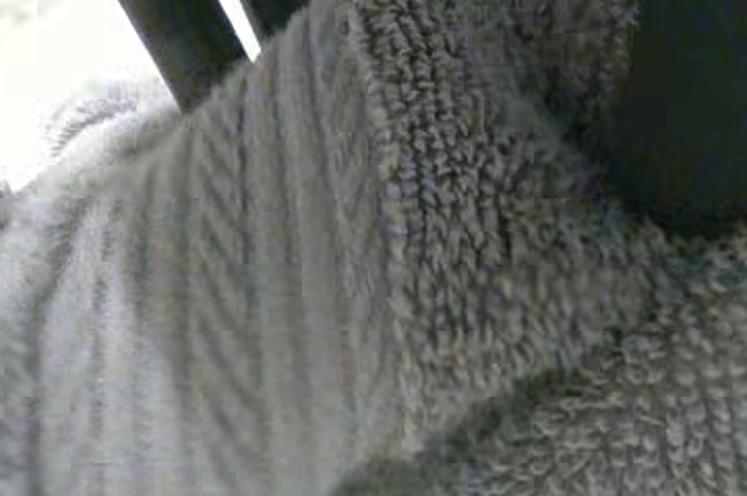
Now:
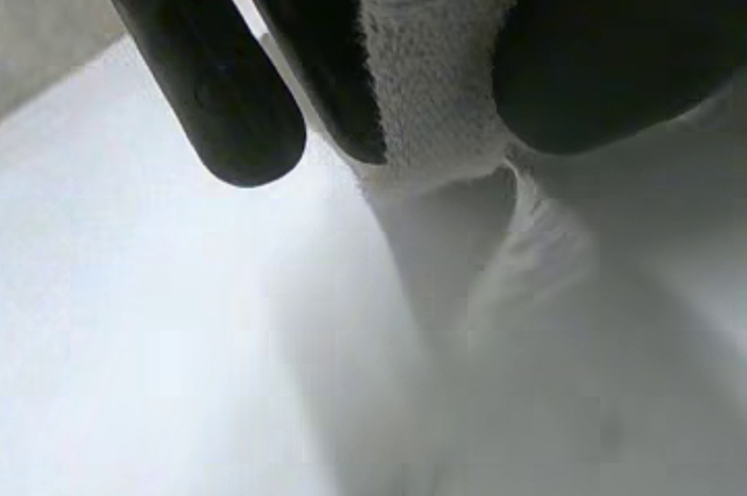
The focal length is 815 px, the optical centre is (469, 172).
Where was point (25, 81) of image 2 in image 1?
out of view
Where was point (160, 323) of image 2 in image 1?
out of view
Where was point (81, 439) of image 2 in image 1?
out of view
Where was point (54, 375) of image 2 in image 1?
out of view
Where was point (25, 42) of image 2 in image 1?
out of view
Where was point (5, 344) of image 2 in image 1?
out of view
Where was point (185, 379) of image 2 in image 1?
out of view
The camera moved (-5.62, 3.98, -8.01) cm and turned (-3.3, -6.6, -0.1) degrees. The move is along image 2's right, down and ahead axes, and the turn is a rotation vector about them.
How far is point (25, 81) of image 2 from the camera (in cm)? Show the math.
Match in image 1: out of view, so can't triangulate
Estimated depth ≈ 64.6 cm
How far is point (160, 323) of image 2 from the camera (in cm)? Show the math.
Match in image 1: out of view, so can't triangulate
Estimated depth ≈ 31.2 cm
